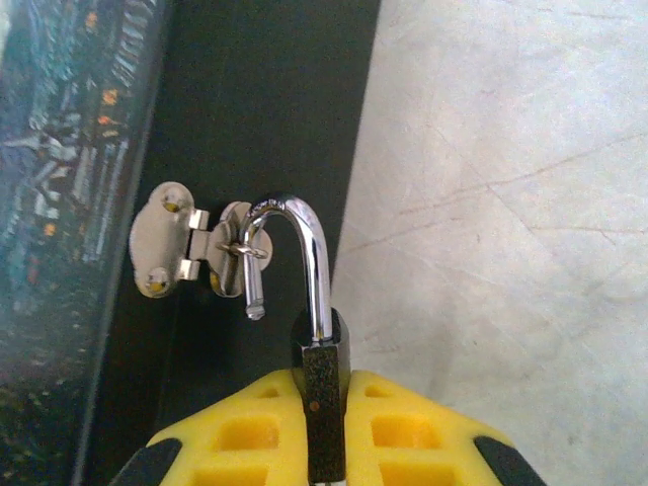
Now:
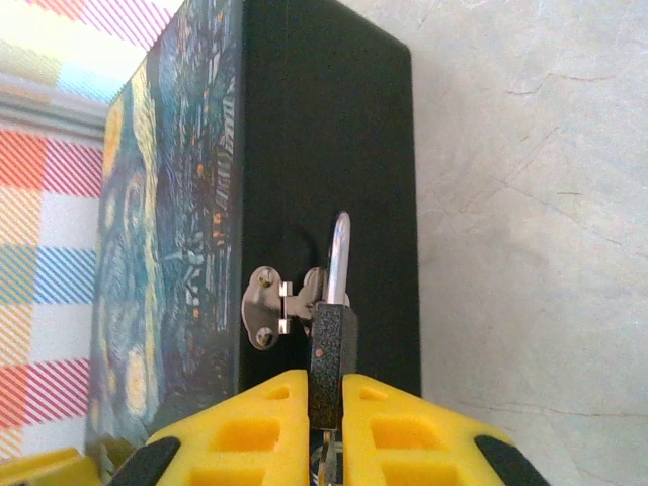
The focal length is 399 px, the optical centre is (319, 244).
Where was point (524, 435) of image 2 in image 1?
[473, 218]
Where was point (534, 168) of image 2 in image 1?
out of view
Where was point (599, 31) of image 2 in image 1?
out of view
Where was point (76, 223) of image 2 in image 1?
out of view
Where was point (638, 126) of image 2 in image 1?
out of view
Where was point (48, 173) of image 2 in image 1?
out of view
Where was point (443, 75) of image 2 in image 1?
out of view
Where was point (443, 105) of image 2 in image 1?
out of view
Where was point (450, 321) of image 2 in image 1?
[385, 133]
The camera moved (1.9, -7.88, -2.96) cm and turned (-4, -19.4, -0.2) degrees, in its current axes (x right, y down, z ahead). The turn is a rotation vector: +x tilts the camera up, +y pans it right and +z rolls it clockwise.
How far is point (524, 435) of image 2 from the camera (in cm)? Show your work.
Match in image 1: (473, 218)
Lens distortion: small
Corrected for the turn = (473, 218) rotated by (4, 19.4, 0.2) degrees = (662, 181)
Shift in y = 181 - 435 = -254 px
Pixels from centre = 181 - 244 = -63 px
Depth = (focal length * move down - pixels from centre * move ahead) / shift = (399 * (-7.88) - (-63) * (-2.96)) / (-254) = (-3144.12 - 186.48) / (-254) = -3330.6 / (-254) = 13.1 cm
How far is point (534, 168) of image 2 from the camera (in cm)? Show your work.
Match in image 1: out of view, so can't triangulate
Estimated depth ~ 13.4 cm
